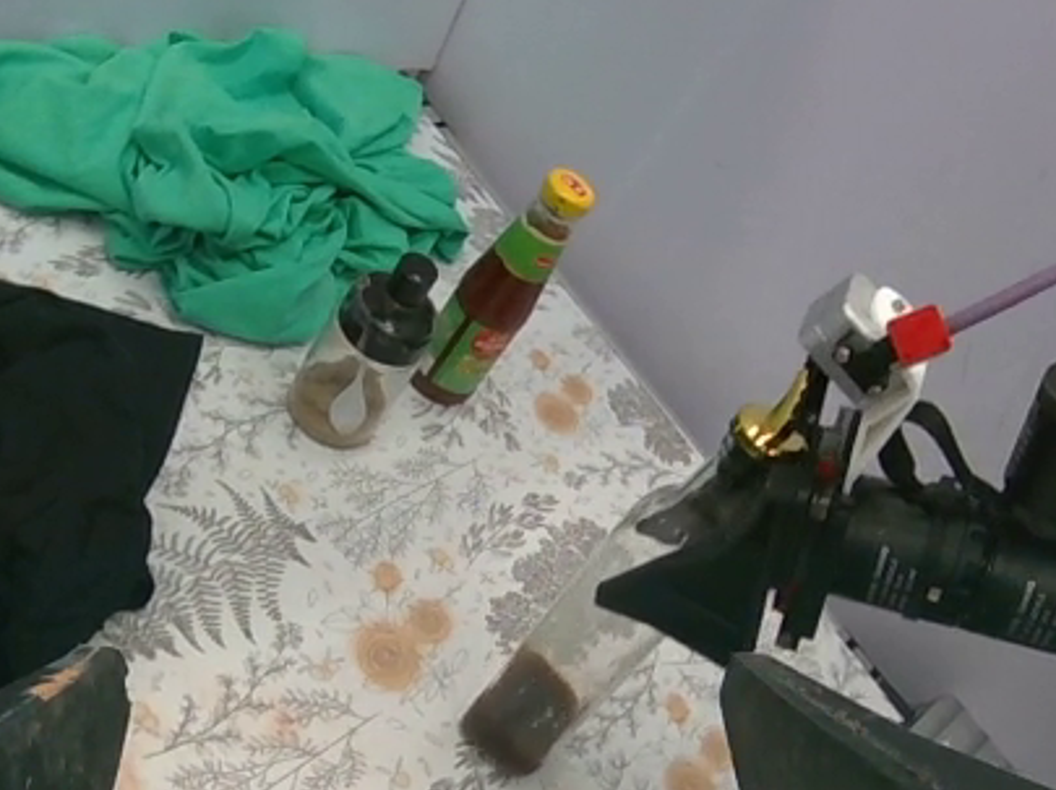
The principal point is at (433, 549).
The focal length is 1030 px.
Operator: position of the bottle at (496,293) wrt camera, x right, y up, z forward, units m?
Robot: (0.041, 0.167, 0.667)
